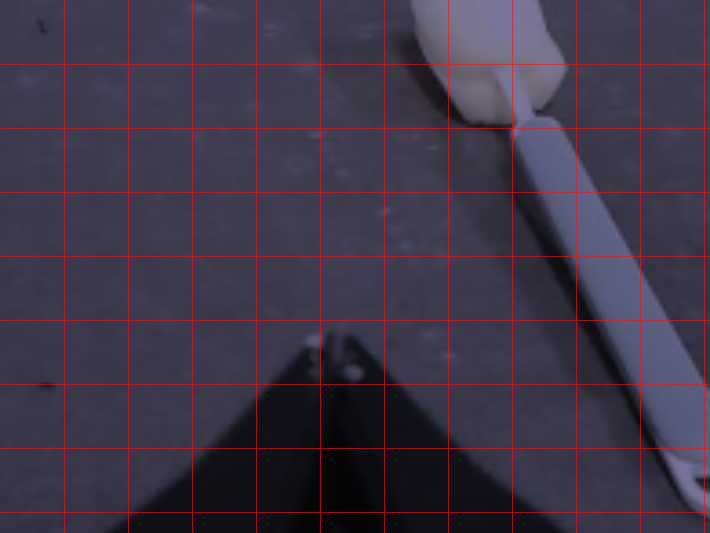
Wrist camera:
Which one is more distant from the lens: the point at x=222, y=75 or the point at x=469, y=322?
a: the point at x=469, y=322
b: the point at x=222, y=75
b
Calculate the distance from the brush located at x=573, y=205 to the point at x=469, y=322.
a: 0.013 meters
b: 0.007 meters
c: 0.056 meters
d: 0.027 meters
c
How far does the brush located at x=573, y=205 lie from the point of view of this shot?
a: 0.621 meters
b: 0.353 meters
b
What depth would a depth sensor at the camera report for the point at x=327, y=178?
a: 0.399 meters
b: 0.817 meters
a
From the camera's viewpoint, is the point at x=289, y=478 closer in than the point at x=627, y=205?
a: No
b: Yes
b
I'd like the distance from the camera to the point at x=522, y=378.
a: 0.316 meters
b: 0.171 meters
a
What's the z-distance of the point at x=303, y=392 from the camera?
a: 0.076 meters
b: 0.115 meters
b
